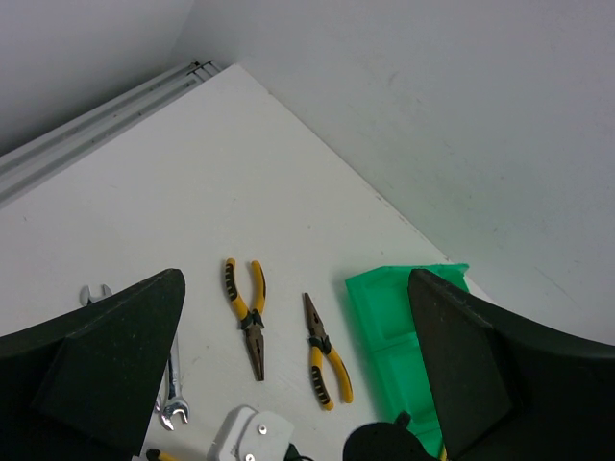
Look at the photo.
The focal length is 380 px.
If the robot grabbed at the view's centre and missed the small wrench @ (176, 403), which way should the next attempt move, right or left?
left
From the middle of the image, which direction, left or right, should a sideways sweep go so that it meets the small wrench @ (176, 403) on its way to the border?
left
